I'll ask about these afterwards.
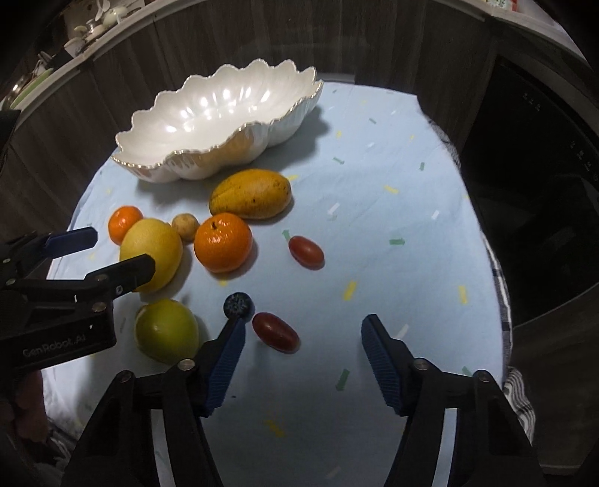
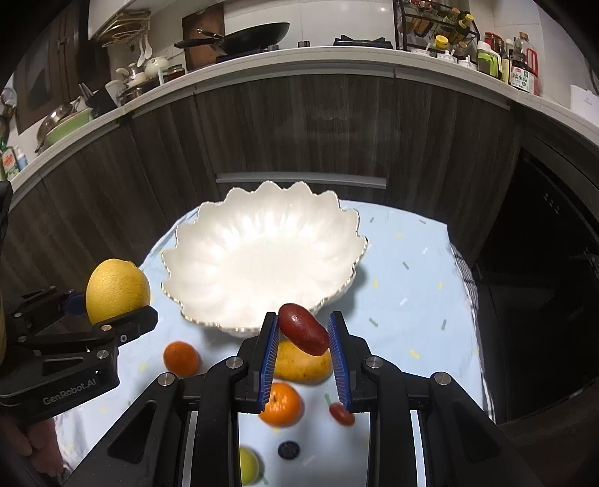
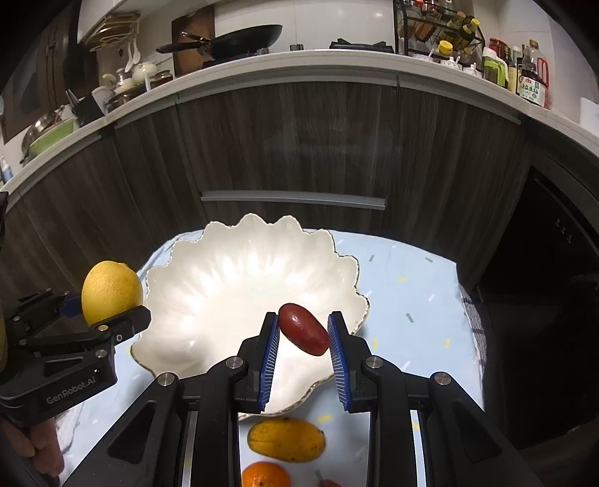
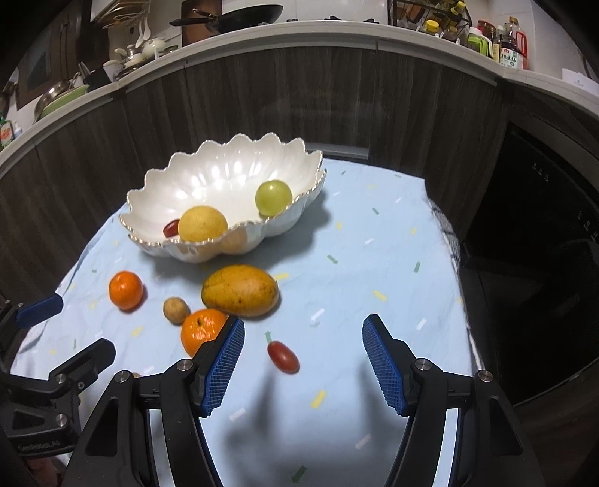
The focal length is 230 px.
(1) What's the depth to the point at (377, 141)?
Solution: 22.9 inches.
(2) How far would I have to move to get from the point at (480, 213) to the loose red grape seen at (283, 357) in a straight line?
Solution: 29.7 inches.
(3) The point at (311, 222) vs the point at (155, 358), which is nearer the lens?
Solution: The point at (155, 358).
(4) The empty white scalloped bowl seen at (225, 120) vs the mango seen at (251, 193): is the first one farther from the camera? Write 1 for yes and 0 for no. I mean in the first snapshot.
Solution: 1
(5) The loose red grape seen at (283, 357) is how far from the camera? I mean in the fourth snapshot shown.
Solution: 6.5 inches.
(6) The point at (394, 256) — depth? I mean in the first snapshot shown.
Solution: 6.8 inches.
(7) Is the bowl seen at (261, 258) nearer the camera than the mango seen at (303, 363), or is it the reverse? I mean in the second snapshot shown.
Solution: The mango.
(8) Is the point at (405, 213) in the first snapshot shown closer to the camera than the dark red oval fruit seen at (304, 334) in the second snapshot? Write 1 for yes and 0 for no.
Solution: 0
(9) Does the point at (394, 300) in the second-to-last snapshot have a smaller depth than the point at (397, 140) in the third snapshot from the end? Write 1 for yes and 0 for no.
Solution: 1
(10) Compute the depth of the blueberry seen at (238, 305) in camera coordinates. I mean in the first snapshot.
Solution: 6.0 inches.
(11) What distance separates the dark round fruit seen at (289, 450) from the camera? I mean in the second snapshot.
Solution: 6.4 inches.
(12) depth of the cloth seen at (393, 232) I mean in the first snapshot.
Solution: 7.2 inches.
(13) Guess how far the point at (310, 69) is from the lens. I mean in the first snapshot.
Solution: 9.3 inches.
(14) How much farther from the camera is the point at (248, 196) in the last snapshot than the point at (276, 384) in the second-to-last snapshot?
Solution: 4.7 inches.
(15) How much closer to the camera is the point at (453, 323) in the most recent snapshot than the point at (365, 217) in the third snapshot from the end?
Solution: 9.4 inches.
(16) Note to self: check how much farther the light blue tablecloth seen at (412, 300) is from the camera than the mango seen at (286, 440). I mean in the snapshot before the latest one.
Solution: 5.4 inches.
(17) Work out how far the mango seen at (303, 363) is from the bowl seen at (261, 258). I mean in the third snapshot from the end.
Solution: 7.6 inches.
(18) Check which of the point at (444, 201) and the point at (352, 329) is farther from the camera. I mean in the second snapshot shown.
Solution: The point at (444, 201).
